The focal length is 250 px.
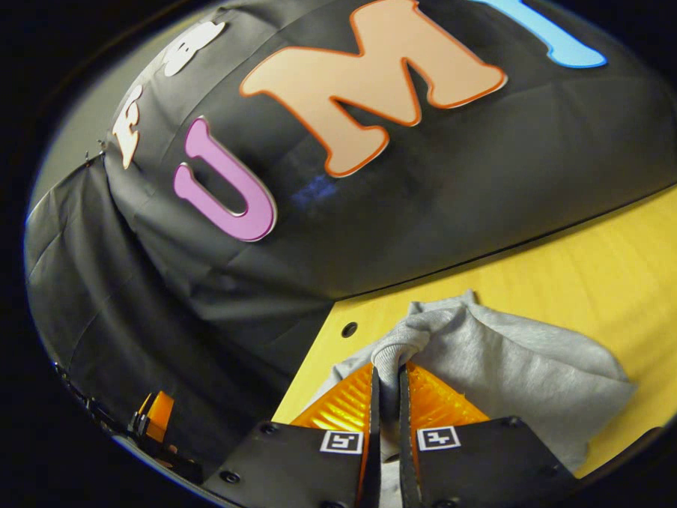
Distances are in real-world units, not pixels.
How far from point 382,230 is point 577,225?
17.02 inches

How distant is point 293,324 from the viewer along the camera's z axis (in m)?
0.756

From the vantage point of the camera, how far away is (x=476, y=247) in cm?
44.4

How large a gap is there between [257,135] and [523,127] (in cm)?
49.4

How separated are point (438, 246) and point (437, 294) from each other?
0.122 meters

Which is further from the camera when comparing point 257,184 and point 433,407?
point 257,184

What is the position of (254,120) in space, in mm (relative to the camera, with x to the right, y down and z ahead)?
(-186, -302, 399)

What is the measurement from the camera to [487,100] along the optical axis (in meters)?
0.257

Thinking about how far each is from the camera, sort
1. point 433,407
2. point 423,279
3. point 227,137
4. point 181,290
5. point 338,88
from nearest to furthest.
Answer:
point 433,407 → point 338,88 → point 227,137 → point 423,279 → point 181,290

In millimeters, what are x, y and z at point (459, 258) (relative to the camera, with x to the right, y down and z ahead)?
(262, 9, 479)

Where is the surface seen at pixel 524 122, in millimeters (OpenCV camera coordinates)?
(289, -256, 250)

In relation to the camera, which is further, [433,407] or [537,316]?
[537,316]

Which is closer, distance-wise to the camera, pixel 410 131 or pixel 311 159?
pixel 410 131

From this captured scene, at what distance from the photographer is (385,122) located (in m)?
0.345

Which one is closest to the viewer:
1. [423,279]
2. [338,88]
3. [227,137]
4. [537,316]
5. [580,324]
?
[580,324]

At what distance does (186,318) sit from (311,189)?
0.700m

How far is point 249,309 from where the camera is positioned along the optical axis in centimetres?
72.3

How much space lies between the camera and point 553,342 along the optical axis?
181 mm

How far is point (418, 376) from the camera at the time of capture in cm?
10.6

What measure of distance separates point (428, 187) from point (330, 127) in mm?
218

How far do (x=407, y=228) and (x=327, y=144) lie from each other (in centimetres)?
24.6

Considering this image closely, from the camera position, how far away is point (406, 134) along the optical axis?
34.9cm

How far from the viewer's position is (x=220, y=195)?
0.522 meters
